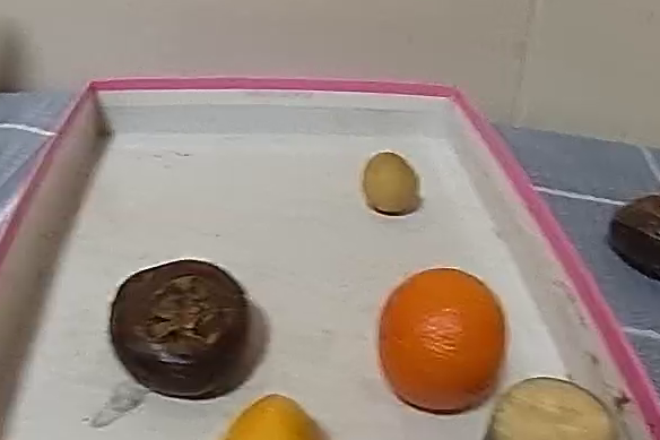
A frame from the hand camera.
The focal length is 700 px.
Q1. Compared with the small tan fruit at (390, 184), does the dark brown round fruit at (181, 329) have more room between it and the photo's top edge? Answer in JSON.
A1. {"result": "yes"}

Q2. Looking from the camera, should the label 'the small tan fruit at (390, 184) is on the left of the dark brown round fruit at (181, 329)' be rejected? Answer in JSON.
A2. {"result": "yes"}

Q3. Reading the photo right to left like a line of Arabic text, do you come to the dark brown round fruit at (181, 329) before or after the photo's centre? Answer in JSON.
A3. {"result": "after"}

